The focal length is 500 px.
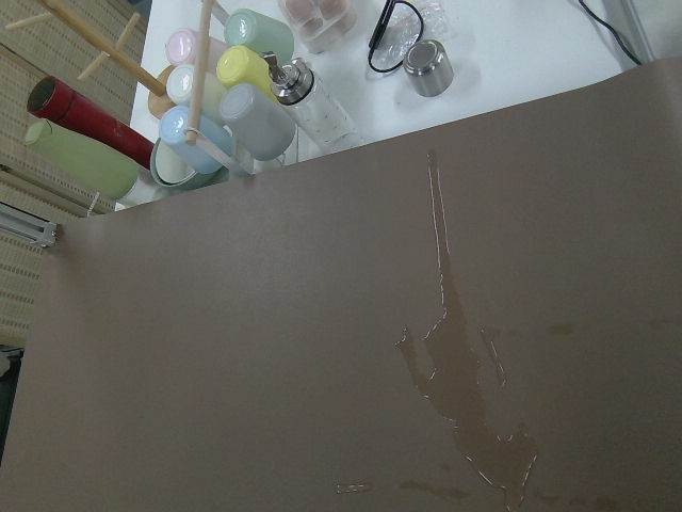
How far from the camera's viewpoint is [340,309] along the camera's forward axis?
524 millimetres

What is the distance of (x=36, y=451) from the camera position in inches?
25.86

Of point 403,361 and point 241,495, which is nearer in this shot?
point 403,361

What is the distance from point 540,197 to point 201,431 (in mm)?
434

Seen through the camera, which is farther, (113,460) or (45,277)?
(45,277)

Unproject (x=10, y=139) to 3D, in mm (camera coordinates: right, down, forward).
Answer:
(-825, -298, 1228)

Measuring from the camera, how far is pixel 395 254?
1.690 feet

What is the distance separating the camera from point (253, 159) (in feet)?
2.306

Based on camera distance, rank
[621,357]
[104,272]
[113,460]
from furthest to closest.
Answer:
[104,272] > [113,460] > [621,357]

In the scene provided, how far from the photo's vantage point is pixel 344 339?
0.511 meters

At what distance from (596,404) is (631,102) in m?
0.273

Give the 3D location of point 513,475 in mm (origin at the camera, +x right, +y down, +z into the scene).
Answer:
(141, 178, 406)

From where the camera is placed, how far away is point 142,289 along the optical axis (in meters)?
0.663

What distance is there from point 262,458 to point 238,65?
1.535 feet

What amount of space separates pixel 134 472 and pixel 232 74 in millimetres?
496

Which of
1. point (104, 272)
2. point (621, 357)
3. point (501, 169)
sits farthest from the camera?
point (104, 272)

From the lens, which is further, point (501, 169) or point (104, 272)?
point (104, 272)

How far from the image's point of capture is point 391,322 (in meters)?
0.494

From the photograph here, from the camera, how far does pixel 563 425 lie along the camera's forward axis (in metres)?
0.402

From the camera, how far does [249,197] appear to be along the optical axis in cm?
62.7

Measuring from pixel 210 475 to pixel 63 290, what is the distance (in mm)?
385

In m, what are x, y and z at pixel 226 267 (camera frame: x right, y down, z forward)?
(-0.142, 0.010, 0.611)

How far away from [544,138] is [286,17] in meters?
0.503
